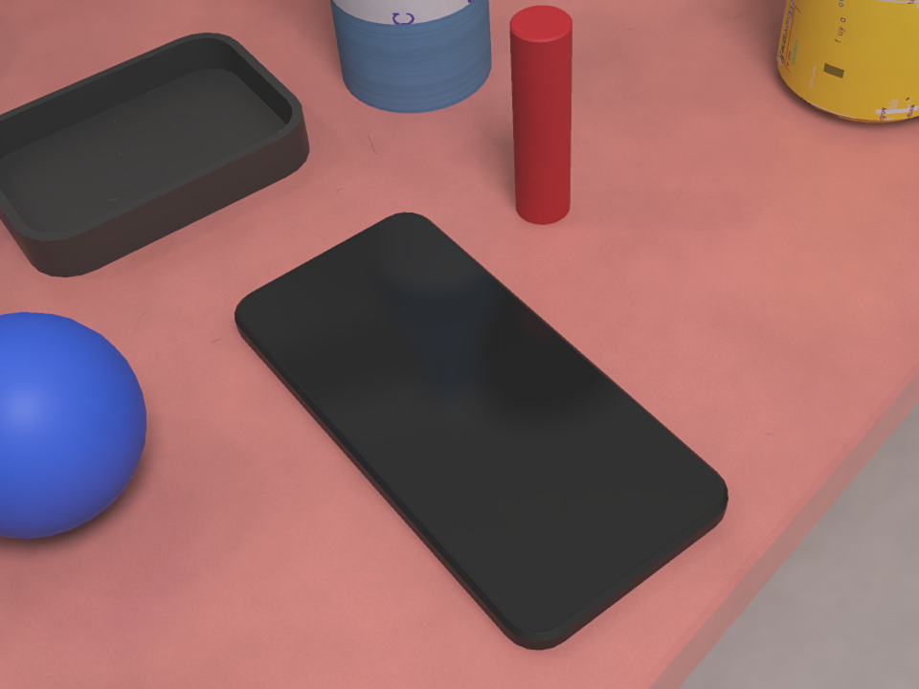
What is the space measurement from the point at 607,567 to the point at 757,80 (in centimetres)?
22.8

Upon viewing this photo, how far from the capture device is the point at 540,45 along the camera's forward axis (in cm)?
36.1

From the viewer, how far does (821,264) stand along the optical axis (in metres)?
0.397

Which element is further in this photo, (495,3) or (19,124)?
(495,3)

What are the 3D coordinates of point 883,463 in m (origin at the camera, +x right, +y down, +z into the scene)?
(0.430, 0.121, 1.225)

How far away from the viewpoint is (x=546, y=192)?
0.405m

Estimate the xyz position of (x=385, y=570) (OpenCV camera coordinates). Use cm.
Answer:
(-2.0, 6.2, 33.1)

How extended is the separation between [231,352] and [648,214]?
0.150m

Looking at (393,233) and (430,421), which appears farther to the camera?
(393,233)

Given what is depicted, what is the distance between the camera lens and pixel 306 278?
395 mm

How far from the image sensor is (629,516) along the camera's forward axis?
0.328 m

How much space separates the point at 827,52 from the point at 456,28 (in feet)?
0.434

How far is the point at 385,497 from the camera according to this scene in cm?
34.3

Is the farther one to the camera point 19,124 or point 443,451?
point 19,124

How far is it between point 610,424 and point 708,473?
32 mm

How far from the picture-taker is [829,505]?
36.7 centimetres

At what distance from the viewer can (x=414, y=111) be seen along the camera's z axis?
46.1 centimetres
